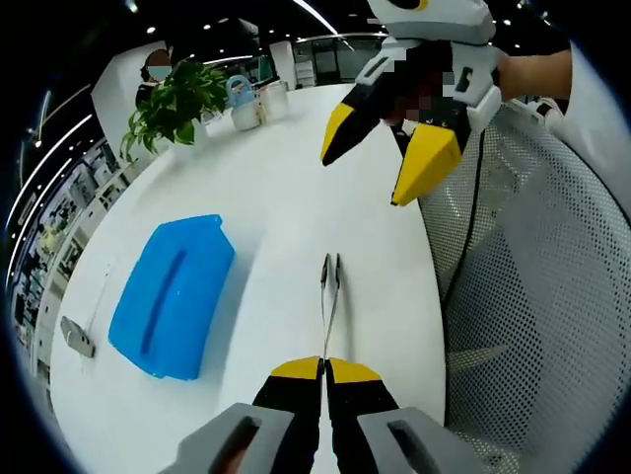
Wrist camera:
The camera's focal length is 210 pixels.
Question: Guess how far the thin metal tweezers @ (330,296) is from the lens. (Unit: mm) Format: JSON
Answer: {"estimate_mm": 185}

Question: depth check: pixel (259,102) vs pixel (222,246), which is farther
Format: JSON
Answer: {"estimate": "pixel (259,102)"}

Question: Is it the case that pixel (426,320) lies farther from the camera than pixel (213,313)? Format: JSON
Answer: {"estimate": false}

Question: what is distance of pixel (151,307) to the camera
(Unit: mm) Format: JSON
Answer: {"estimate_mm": 186}

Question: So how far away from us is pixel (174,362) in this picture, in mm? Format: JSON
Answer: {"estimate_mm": 125}

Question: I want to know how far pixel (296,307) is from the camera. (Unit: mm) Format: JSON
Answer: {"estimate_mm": 183}

